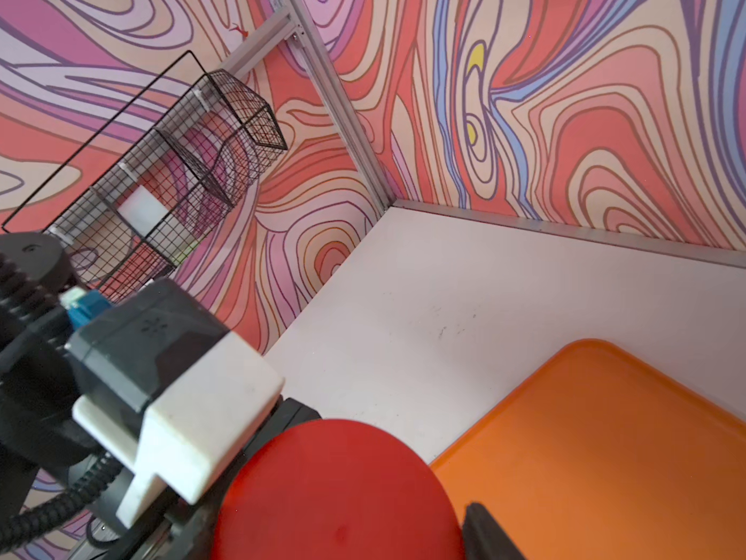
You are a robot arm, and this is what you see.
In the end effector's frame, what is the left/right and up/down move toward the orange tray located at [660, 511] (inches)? right: 10.8; down: 7.5
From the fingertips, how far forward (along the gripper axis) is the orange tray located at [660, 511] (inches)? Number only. 5.9
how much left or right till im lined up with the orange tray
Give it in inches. right: 10.8
